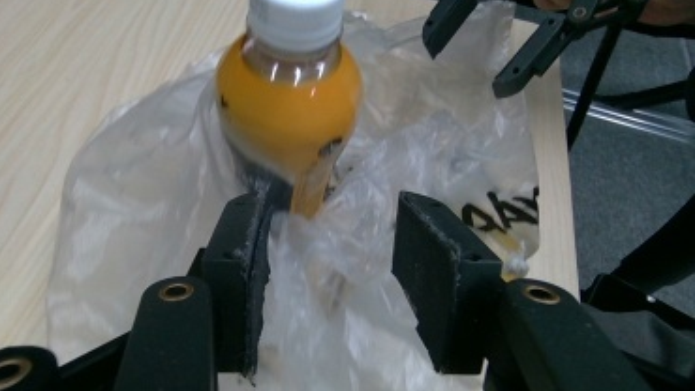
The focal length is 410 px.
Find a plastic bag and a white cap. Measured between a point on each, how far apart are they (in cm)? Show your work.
Plastic bag: pixel (438, 145), depth ≈ 24.0 cm
White cap: pixel (295, 15), depth ≈ 12.0 cm
Difference in the image plane ≈ 8.7 cm
Depth difference = 24.0 - 12.0 = 12.0 cm
Straight-line distance = √(difference in the image plane² + depth difference²) = √(8.7² + 12.0²) = 14.8 cm
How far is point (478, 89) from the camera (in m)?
0.316
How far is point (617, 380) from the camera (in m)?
0.051
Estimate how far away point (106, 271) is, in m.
0.173
